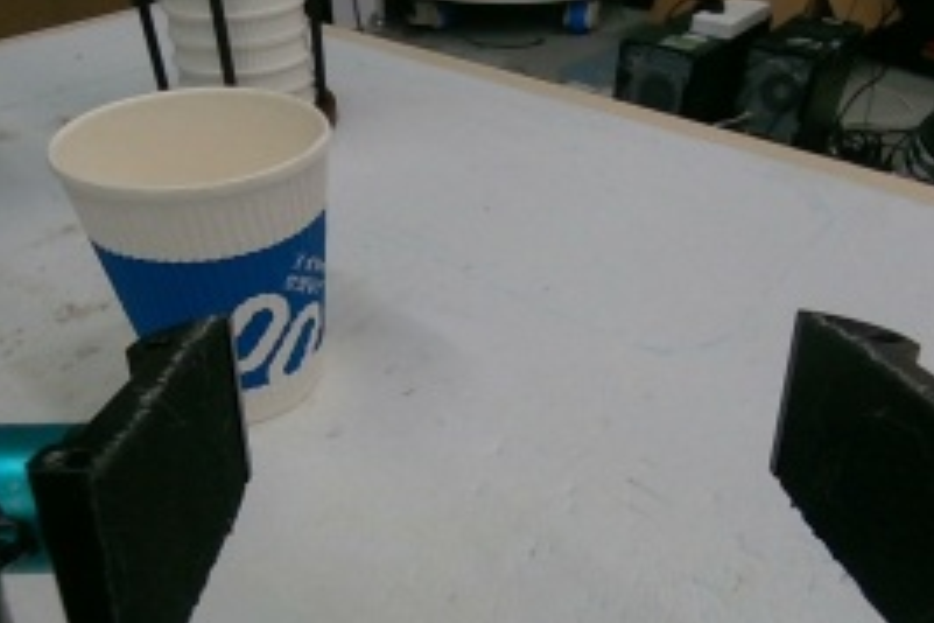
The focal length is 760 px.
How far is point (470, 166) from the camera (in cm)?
41.7
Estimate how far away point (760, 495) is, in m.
0.236
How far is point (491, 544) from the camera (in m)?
0.222
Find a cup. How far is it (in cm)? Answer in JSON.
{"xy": [190, 166], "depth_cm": 25.5}
